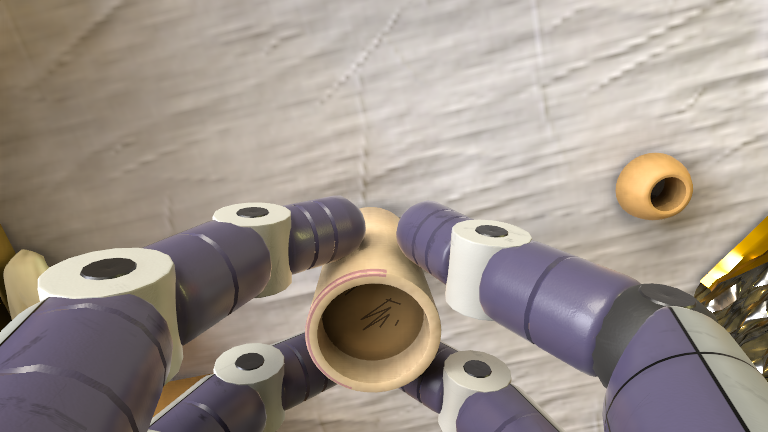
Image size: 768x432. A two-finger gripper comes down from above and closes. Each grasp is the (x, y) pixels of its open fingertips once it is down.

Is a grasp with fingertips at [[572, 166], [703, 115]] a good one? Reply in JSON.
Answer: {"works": false, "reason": "misses"}

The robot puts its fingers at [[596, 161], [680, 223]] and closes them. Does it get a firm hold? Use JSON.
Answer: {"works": true}

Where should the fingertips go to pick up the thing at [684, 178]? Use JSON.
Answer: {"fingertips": [[617, 229], [676, 134]]}

